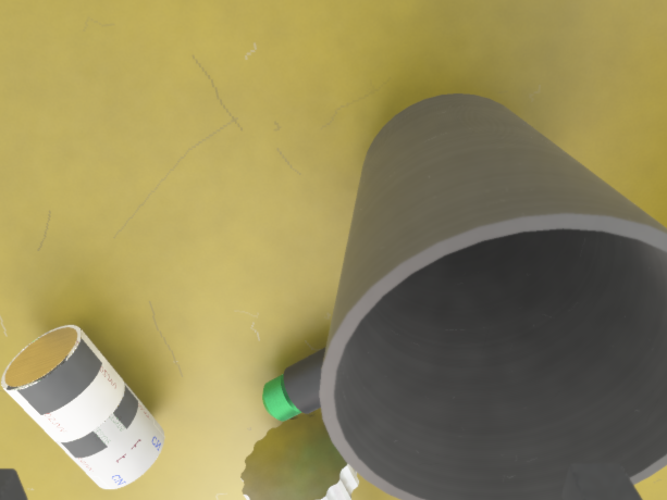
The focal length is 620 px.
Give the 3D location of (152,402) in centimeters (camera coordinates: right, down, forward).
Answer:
(-7.8, 6.6, 26.9)

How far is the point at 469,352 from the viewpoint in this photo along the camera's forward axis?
0.613 feet

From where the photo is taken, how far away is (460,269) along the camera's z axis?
21.5cm

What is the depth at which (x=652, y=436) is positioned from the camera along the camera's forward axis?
14.3cm

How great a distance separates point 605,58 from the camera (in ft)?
0.621

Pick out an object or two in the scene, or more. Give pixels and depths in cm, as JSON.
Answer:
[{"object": "battery", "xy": [85, 407], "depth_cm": 22.9}, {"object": "cup", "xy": [514, 319], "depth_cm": 19.1}]

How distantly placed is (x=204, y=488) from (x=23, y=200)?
0.165 metres

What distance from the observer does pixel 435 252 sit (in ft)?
0.358

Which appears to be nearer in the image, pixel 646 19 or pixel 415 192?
pixel 415 192

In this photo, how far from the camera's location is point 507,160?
132 mm

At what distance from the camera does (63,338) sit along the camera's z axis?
0.236 metres

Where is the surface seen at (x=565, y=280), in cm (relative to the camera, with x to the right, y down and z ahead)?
(6.9, 0.9, 18.3)

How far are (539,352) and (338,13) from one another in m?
0.115

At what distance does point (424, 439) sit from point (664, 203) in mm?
126

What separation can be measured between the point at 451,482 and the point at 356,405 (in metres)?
0.032

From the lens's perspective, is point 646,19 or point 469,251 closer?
point 646,19

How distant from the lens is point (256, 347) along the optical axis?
252 millimetres
